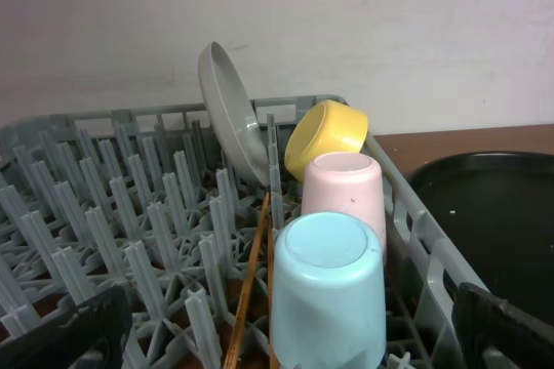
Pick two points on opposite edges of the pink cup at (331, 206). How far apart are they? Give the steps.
True size ≈ 6.0 cm
Opposite edges: (302, 206), (383, 206)
Apparent size = 383 - 302 = 81 px
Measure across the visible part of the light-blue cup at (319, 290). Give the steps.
True size ≈ 5.8 cm
Opposite edges: (273, 290), (384, 290)
Apparent size = 384 - 273 = 111 px
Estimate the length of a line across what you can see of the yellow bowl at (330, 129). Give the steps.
True size ≈ 10.6 cm
Opposite edges: (285, 155), (364, 113)
Apparent size = √((364 - 285)² + (155 - 113)²) = 89 px
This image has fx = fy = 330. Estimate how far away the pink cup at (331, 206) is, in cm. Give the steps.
Depth = focal length · true size / apparent size = 330 · 6.0 / 81 = 24.4 cm
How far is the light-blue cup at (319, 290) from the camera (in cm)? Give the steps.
Depth = focal length · true size / apparent size = 330 · 5.8 / 111 = 17.2 cm
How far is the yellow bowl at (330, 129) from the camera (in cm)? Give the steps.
Depth = focal length · true size / apparent size = 330 · 10.6 / 89 = 39.3 cm
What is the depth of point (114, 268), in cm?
31.1
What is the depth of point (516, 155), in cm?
48.3
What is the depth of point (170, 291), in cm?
29.7
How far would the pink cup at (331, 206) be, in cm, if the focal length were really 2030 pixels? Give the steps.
Depth = focal length · true size / apparent size = 2030 · 6.0 / 81 = 150.4 cm
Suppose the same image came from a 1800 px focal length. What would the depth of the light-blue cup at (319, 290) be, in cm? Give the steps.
Depth = focal length · true size / apparent size = 1800 · 5.8 / 111 = 94.1 cm
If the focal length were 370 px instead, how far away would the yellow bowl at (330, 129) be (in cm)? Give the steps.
Depth = focal length · true size / apparent size = 370 · 10.6 / 89 = 44.1 cm
